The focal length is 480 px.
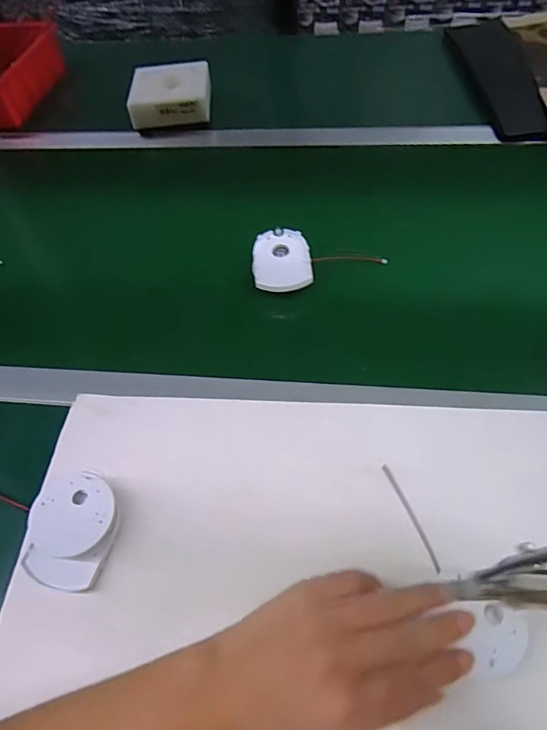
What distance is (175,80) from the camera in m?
0.742

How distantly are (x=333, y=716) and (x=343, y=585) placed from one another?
68mm

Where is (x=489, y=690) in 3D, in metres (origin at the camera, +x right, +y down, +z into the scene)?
(0.143, 0.215, 0.314)

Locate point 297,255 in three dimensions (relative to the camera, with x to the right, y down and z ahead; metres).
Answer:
(0.027, -0.120, 0.519)

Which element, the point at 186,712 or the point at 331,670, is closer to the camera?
the point at 331,670

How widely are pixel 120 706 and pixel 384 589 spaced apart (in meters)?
0.176

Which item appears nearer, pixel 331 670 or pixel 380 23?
pixel 331 670

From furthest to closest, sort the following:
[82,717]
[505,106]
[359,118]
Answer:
[359,118] > [505,106] > [82,717]

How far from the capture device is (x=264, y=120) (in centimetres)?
190.4

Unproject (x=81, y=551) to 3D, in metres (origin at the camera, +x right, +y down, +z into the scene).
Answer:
(-0.143, 0.139, 0.354)

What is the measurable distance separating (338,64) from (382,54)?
17.2 centimetres

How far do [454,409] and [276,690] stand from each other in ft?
0.840

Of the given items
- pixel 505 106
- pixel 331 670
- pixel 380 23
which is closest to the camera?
pixel 331 670

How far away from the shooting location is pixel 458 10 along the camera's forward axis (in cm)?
171.9

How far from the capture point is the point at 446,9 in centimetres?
172.8

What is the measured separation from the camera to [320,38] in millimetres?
1812

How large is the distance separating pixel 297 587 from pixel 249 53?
1.948m

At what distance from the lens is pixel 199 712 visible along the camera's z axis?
0.285 m

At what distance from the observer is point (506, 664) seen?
295 millimetres

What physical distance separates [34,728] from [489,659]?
0.278 metres

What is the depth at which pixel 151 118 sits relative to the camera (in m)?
0.708

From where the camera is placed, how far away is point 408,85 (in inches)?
76.48

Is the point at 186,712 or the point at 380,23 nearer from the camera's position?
the point at 186,712
